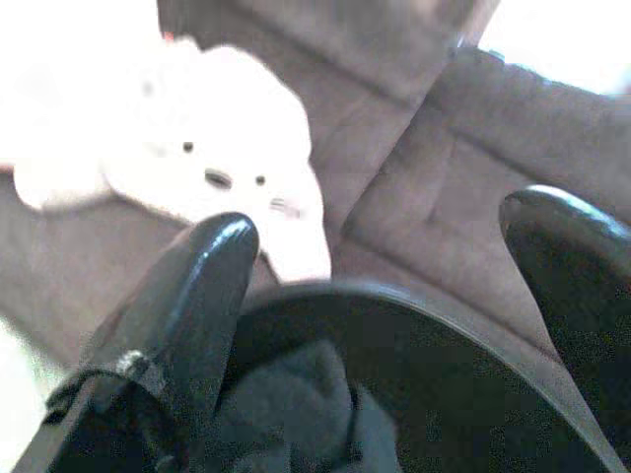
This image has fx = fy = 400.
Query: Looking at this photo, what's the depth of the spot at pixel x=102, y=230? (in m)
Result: The camera is 0.632 meters from the spot at pixel x=102, y=230.
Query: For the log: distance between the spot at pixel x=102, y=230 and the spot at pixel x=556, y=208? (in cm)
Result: About 67.5 centimeters apart.
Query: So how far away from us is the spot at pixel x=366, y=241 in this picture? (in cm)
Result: 91.8 centimeters, roughly.
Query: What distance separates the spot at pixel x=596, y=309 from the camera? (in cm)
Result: I'd estimate 7.2 centimeters.
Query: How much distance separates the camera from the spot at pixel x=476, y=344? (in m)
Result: 0.310 meters from the camera.
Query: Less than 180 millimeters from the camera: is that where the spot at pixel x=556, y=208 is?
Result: yes
